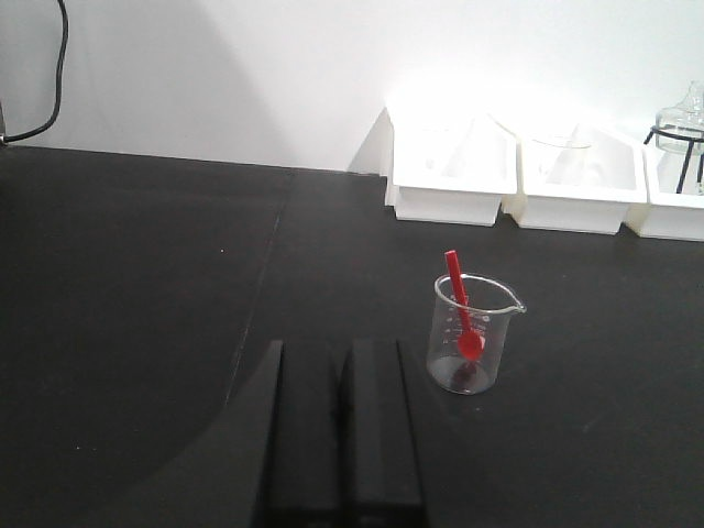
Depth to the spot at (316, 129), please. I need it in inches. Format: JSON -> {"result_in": 34.0}
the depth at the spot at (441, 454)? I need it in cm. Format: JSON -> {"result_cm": 8.0}
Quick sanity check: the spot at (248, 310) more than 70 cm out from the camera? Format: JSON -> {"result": false}
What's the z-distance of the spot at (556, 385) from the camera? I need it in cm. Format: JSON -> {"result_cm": 41.2}
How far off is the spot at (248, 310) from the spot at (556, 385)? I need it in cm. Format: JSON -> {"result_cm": 25.4}
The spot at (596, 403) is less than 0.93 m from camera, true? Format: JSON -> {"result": true}
